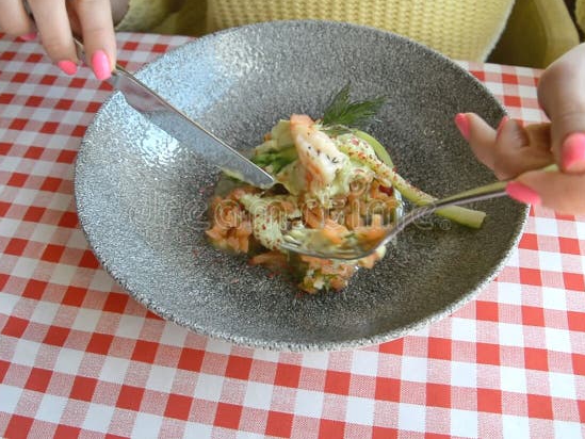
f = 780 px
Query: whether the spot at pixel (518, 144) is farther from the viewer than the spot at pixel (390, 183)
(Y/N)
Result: N.
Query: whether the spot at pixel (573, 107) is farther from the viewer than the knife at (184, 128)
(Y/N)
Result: N.
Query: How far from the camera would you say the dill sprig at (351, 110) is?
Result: 20.1 inches.
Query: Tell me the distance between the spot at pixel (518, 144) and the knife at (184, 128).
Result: 7.8 inches.
